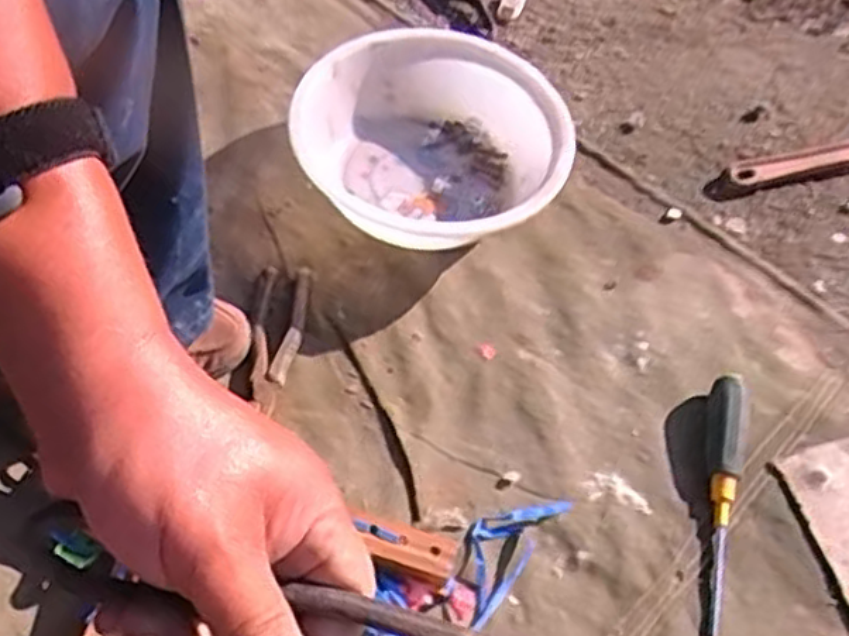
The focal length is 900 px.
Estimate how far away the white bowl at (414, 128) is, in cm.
85.7
